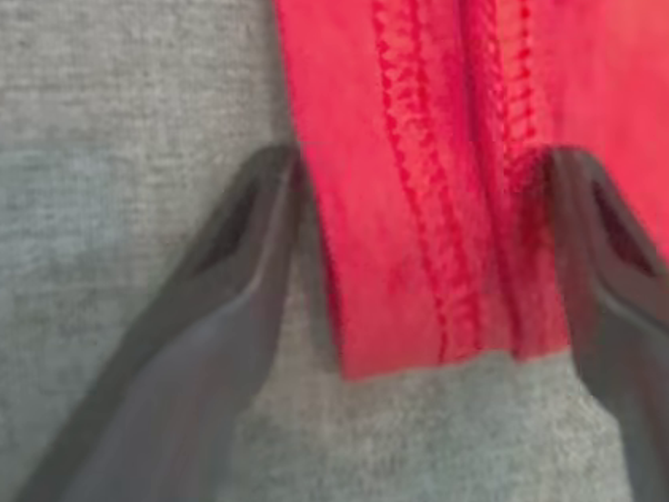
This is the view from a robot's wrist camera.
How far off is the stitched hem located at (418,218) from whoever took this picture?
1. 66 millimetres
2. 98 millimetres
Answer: 2.
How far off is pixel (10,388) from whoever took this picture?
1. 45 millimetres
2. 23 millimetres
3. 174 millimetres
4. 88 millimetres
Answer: 4.
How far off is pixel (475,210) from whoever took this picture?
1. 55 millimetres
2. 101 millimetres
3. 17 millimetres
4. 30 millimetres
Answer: 2.
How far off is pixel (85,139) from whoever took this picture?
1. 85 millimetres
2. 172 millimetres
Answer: 1.
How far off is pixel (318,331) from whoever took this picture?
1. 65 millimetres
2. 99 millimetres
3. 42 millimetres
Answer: 2.
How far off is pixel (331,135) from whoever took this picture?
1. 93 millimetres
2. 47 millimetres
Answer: 1.
